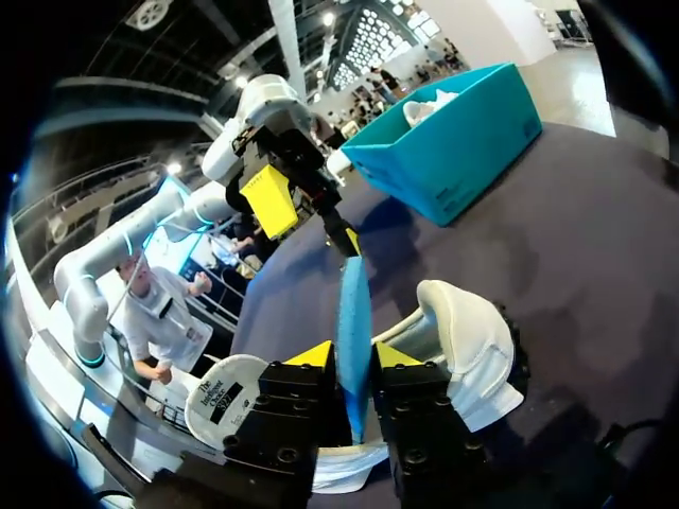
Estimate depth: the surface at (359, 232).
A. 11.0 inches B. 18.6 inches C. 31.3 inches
B
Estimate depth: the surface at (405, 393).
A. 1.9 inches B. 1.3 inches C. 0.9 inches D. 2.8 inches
D
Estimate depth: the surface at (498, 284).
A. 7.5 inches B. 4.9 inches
A
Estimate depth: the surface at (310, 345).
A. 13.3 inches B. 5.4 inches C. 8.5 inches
A
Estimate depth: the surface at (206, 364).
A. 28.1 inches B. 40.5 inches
B
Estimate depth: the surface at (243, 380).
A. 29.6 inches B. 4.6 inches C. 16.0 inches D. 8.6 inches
B
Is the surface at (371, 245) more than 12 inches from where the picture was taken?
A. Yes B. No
A
